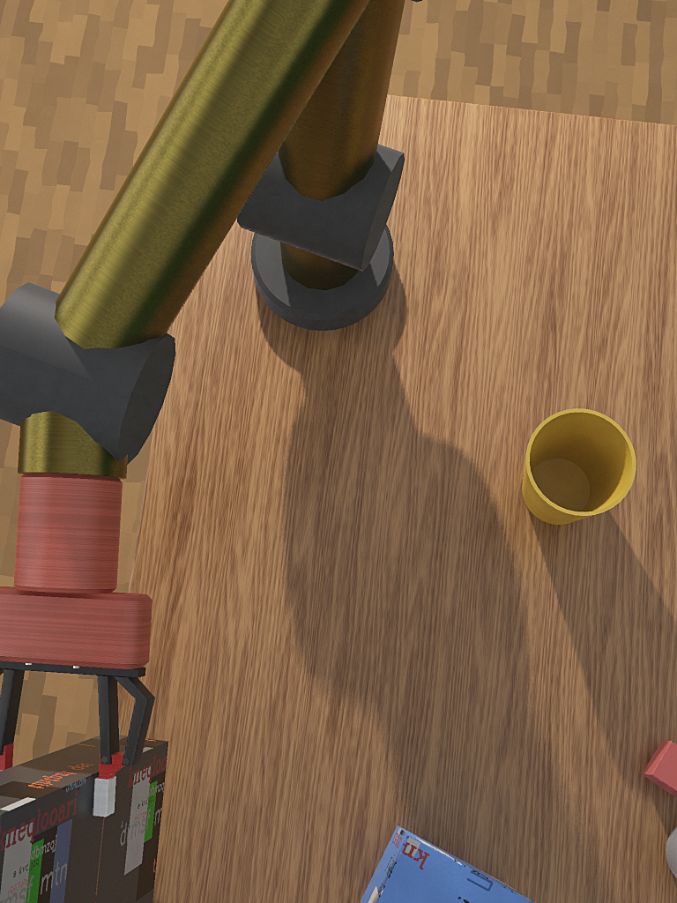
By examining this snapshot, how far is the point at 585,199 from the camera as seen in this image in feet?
3.770

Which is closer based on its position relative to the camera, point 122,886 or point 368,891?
point 122,886

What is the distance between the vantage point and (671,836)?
3.279 ft

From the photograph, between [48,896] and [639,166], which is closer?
[48,896]

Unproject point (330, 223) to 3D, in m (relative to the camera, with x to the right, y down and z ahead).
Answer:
(-0.006, -0.172, 0.944)

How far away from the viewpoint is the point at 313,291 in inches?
42.85

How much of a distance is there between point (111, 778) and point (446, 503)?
388 millimetres

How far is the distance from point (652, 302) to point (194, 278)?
0.486 metres

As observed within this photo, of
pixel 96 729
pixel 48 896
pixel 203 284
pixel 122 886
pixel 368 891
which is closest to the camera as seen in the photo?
pixel 48 896

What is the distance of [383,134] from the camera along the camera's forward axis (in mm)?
1164

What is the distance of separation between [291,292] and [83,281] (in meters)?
0.304

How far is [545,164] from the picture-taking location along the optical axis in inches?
45.57

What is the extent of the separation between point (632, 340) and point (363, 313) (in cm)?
24.2

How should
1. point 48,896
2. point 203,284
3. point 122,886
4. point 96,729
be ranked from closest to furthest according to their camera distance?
point 48,896 < point 122,886 < point 203,284 < point 96,729

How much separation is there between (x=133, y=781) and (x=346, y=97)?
19.86 inches

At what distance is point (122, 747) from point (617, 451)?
45.0cm

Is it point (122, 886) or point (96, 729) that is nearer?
point (122, 886)

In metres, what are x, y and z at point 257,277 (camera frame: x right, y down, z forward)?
(-0.071, -0.152, 1.094)

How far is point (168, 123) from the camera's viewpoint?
77.9 centimetres

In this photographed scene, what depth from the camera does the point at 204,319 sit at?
3.669 ft

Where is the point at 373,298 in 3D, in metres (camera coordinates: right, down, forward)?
(0.030, -0.133, 1.090)

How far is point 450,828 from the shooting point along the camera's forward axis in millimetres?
1013

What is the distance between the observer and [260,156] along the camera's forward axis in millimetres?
784
